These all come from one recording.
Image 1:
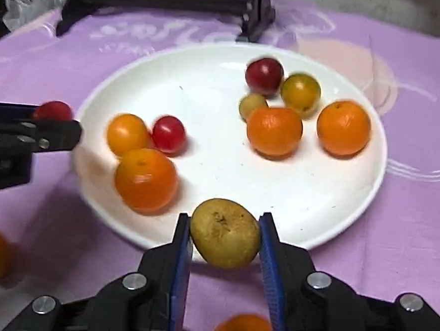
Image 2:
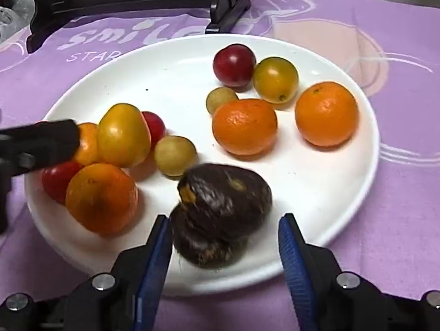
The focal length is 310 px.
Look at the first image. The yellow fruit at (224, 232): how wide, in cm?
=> 2.4 cm
